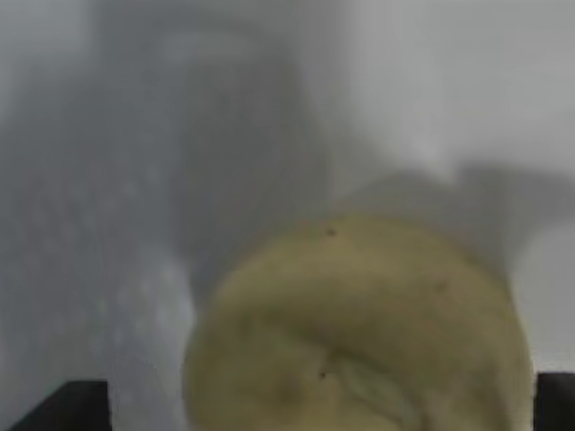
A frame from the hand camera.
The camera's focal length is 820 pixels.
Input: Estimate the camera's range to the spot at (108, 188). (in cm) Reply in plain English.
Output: The spot at (108, 188) has a depth from the camera of 19 cm.
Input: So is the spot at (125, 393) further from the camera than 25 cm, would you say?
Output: no
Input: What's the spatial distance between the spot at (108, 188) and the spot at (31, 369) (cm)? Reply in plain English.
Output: The actual distance between the spot at (108, 188) and the spot at (31, 369) is close to 5 cm.
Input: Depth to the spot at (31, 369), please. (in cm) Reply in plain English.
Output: Relative to the camera, the spot at (31, 369) sits at a depth of 20 cm.
